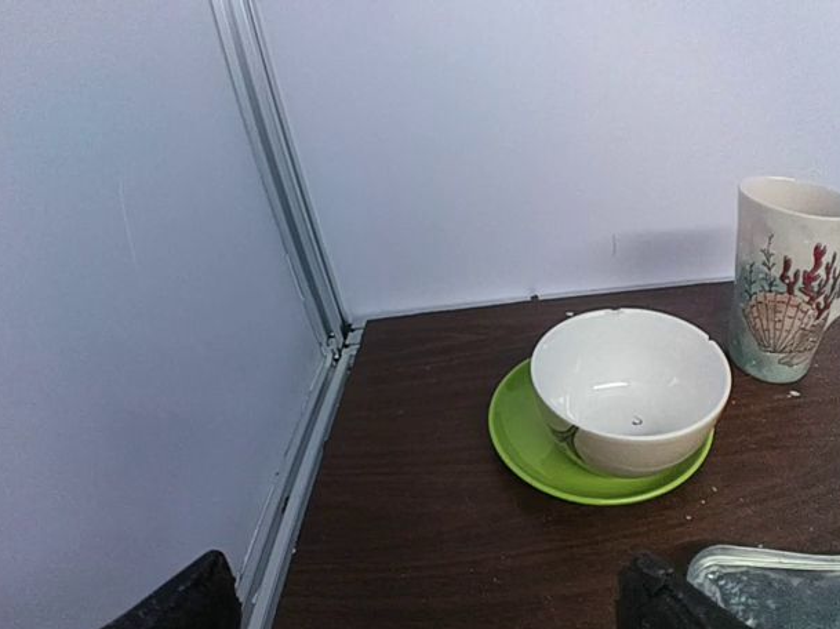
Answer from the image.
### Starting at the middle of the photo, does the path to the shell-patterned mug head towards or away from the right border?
towards

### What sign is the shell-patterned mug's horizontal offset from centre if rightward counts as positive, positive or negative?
positive

